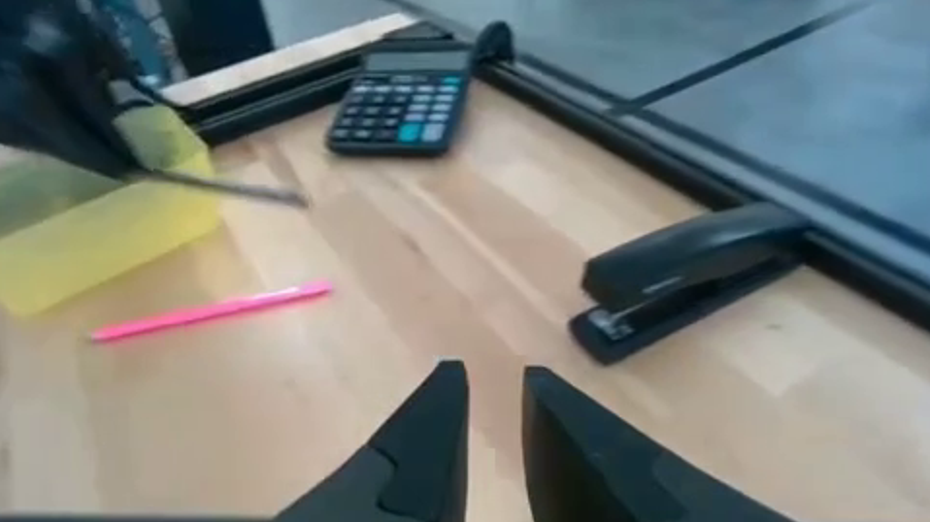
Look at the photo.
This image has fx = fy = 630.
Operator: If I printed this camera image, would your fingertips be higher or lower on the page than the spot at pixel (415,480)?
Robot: higher
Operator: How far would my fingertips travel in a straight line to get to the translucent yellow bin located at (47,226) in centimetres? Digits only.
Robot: 43.7
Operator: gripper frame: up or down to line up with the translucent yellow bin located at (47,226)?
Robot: down
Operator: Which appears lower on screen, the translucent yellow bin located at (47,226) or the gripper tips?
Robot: the gripper tips
